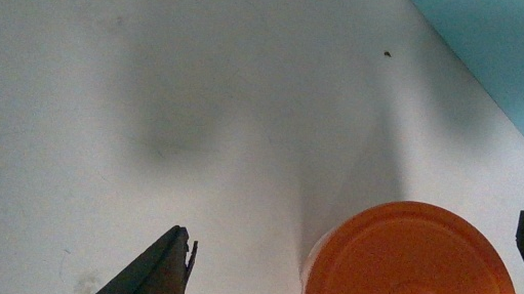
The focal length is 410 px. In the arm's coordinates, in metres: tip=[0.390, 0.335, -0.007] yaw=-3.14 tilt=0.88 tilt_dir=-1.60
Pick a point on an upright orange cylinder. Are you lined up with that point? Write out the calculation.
Upright orange cylinder: at (411, 292)
Going straight down, the gripper lands at: (335, 229)
Gap right in the picture ≈ 0.014 m
Gap up in the picture ≈ -0.015 m
Picture right, in the arm's axes = (cos(yaw), sin(yaw)) = (cos(-3.14), sin(-3.14)) = (-1.000, -0.002)
Picture up, in the arm's axes = (-sin(yaw), cos(yaw)) = (0.002, -1.000)
Move = gap right * picture right + gap up * picture up = 0.014 * (-1.000, -0.002) + (-0.015) * (0.002, -1.000) = (-0.014, 0.015) m
New position = tip + move = (0.390, 0.335) + (-0.014, 0.015) = (0.376, 0.350) m
Length of the move = sqrt((-0.014)^2 + 0.015^2) = 0.021 m
Lined up (within 0.02 m)? 0.021 >= 0.02, so no
